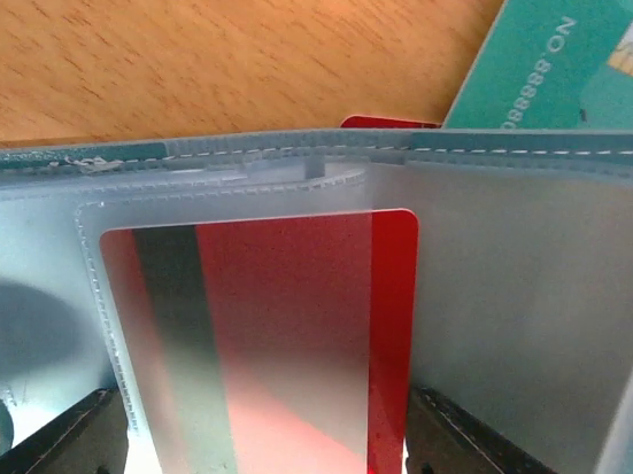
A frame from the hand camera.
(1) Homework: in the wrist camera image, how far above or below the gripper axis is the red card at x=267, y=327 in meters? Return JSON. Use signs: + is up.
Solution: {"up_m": 0.023}
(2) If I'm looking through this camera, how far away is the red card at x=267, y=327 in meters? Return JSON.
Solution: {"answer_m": 0.084}
